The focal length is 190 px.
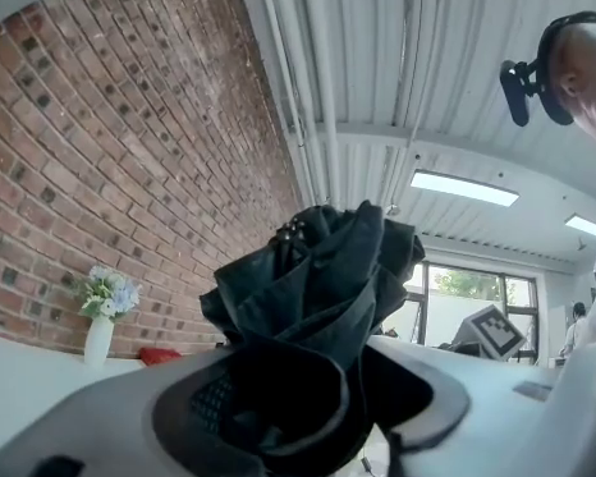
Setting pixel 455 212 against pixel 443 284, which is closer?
pixel 455 212

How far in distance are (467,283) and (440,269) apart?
61.4 centimetres

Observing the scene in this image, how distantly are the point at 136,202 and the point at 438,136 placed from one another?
2.232 meters

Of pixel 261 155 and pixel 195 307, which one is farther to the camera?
pixel 261 155

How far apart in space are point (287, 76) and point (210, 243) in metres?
1.225

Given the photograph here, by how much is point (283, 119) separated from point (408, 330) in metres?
3.494

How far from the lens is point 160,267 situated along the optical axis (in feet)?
2.376

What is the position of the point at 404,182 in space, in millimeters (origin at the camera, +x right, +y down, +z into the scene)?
(1316, -711, 2167)

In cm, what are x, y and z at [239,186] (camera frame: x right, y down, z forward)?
(-37.0, -33.5, 119.1)

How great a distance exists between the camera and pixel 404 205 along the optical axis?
2558 millimetres

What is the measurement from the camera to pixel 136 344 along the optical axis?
0.599 meters

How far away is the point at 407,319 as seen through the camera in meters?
2.857

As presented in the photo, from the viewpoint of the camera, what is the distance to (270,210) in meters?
1.670

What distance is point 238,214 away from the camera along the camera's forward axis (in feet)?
4.030

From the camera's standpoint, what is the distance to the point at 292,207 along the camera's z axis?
7.144 feet

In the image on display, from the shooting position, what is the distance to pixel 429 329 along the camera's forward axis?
2.668 metres

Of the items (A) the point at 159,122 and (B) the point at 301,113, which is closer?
(A) the point at 159,122
